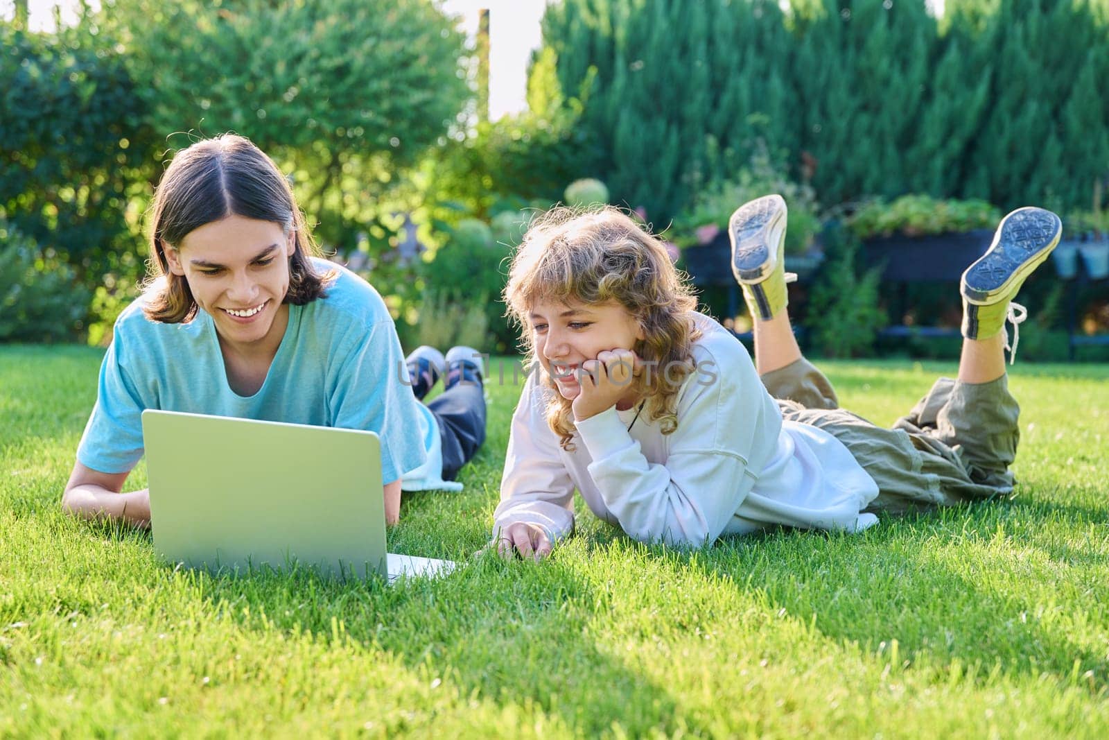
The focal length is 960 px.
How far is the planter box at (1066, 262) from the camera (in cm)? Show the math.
Opposite edges: (1065, 240), (1065, 279)
True size ≈ 32.6 cm
Apparent size = 279 - 240 = 39 px
Distance = focal length × true size / apparent size = 960 × 32.6 / 39 = 802.5 cm
